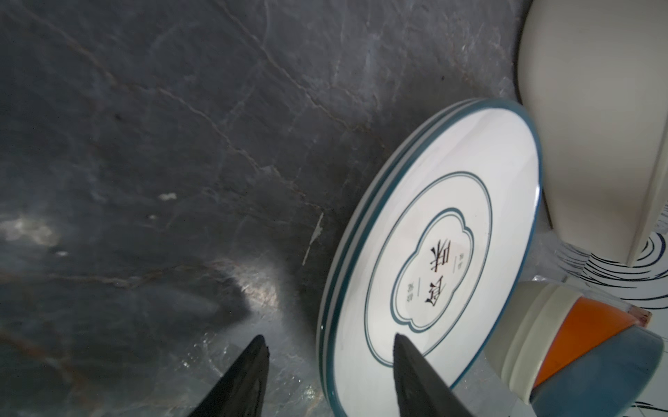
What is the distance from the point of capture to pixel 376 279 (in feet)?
0.420

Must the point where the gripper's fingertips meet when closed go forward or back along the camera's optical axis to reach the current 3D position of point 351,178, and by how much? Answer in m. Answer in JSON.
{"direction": "forward", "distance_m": 0.021}

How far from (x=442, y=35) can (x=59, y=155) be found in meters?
0.160

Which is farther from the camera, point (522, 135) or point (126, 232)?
point (522, 135)

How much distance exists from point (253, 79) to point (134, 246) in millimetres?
64

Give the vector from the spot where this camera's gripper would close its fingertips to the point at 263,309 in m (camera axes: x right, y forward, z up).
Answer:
(-0.031, 0.013, 0.009)

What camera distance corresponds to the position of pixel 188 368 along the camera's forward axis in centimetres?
9.5

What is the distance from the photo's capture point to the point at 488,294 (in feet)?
0.661

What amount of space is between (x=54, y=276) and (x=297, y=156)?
0.081 m

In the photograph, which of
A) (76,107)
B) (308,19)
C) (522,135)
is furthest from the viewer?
(522,135)

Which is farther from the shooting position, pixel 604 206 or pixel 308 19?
pixel 604 206

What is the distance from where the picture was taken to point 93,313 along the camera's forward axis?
74 mm

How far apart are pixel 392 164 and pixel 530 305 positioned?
0.751 ft

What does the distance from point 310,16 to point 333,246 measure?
0.299 feet

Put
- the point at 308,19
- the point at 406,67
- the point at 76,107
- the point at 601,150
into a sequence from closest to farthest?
1. the point at 76,107
2. the point at 308,19
3. the point at 406,67
4. the point at 601,150

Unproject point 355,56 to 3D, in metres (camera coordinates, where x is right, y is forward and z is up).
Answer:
(0.010, 0.099, 0.062)

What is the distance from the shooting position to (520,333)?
0.213 metres

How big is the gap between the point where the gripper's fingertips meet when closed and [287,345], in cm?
3.8

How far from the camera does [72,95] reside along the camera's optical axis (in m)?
0.059

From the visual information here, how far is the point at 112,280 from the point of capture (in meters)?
0.074

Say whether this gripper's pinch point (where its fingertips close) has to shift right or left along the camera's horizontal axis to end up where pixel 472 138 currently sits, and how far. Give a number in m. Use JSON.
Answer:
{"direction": "right", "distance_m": 0.075}

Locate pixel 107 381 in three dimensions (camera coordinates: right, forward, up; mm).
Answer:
(-78, 81, -55)

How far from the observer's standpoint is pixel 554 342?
0.195 m

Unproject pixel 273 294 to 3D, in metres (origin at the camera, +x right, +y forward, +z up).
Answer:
(-0.027, 0.108, -0.036)

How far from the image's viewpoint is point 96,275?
7.1cm

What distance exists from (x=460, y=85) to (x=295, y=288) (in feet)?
0.478
